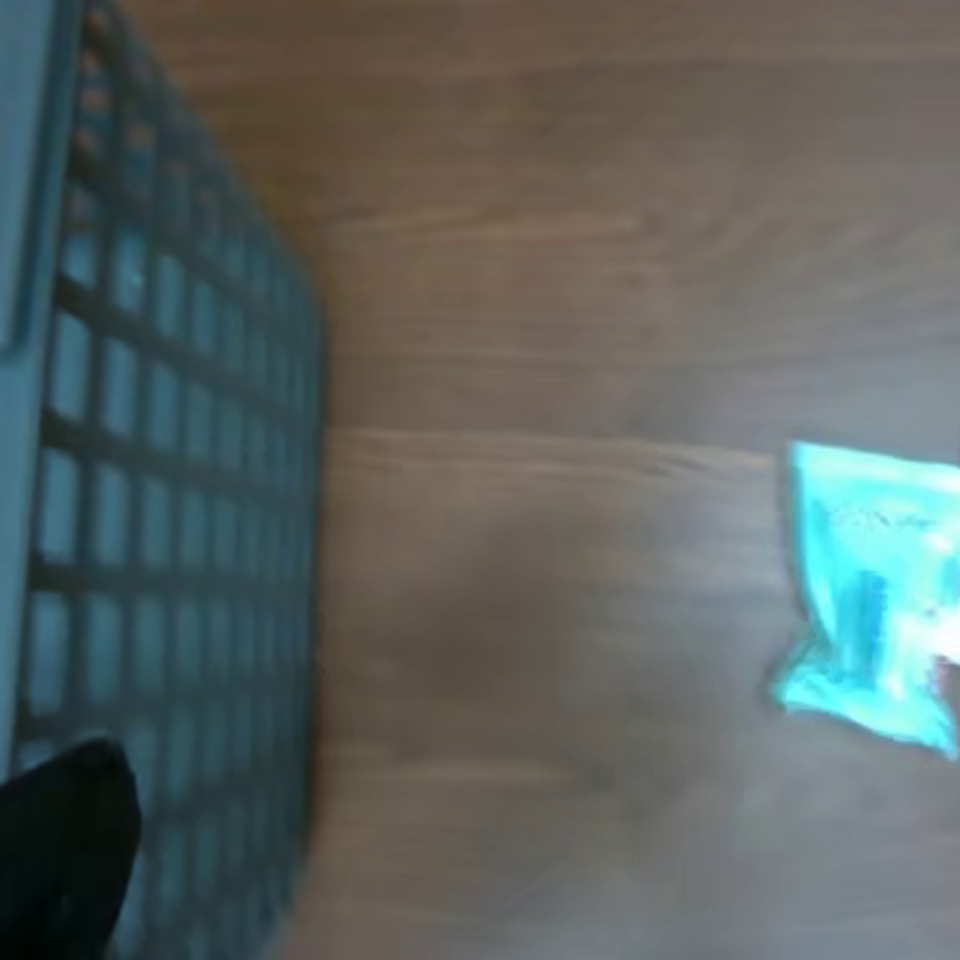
Query: The teal packet at <884, 508> closer than 660 millimetres to the fingertips?
Options: Yes | No
Result: Yes
